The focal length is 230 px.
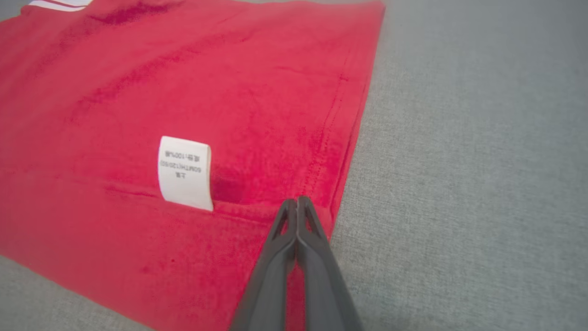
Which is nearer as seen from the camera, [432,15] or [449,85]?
[449,85]

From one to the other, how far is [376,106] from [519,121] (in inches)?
3.44

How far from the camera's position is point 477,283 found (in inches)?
4.13

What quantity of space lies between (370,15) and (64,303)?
290mm

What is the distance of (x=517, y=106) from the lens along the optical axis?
139 millimetres

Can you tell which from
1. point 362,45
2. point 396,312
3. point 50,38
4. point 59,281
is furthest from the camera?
point 50,38

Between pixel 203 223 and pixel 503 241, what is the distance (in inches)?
6.16

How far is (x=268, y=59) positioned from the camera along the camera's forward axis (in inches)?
6.71

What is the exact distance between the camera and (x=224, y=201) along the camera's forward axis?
129mm

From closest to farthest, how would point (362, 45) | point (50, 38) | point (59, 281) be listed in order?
point (59, 281) → point (362, 45) → point (50, 38)

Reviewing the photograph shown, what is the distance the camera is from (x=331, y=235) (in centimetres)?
12.0

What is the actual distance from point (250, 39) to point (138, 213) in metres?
0.15

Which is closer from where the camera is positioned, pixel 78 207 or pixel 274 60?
pixel 78 207

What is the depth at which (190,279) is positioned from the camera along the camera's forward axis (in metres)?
0.12

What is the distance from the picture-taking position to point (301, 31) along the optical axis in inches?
6.93

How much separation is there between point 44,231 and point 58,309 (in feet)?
0.16

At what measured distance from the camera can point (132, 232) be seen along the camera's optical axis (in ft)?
0.42

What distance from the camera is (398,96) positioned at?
149 millimetres

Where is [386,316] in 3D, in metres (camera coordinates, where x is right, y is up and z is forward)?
(0.044, -0.062, 0.105)

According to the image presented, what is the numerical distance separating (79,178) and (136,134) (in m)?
0.04

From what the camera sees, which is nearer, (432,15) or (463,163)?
(463,163)

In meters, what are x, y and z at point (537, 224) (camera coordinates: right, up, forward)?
(0.126, -0.021, 0.111)

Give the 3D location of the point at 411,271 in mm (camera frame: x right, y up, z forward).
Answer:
(58, -43, 110)
